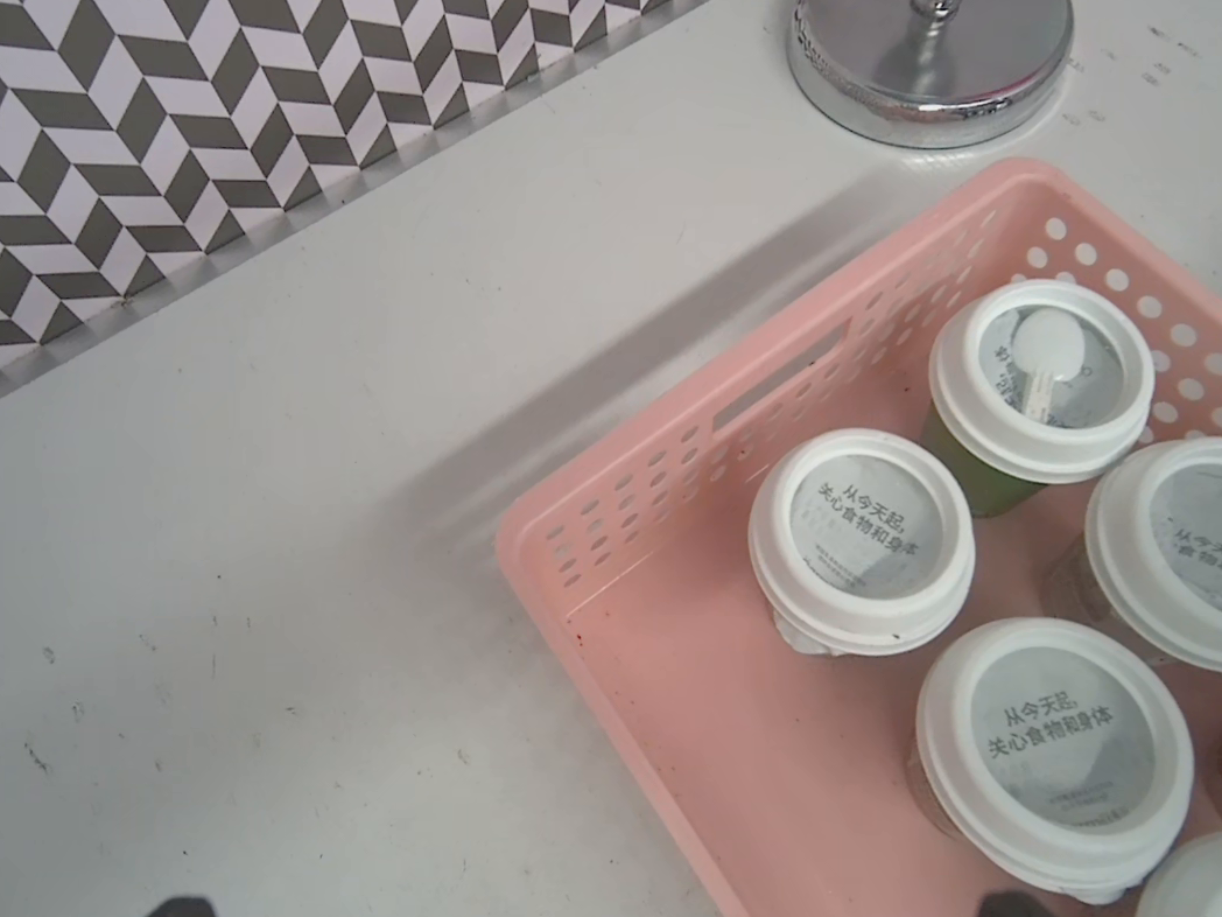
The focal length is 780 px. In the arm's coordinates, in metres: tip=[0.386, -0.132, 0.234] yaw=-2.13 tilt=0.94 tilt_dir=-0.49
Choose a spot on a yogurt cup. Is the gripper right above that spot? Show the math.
Yogurt cup: pixel (858, 529)
Where the gripper would land: (605, 890)
Error right in the picture ≈ 0.092 m
Error up in the picture ≈ 0.102 m
Picture right, in the arm's axes = (cos(yaw), sin(yaw)) = (cos(-2.13), sin(-2.13)) = (-0.531, -0.848)
Picture up, in the arm's axes = (-sin(yaw), cos(yaw)) = (0.848, -0.531)
Move = error right × picture right + error up × picture up = 0.092 × (-0.531, -0.848) + 0.102 × (0.848, -0.531) = (0.038, -0.132) m
Target = tip + move = (0.386, -0.132) + (0.038, -0.132) = (0.424, -0.264) m
Length of the move = √(0.038² + (-0.132)²) = 0.137 m
Lined up (within 0.02 m)? 0.137 ≥ 0.02, so no
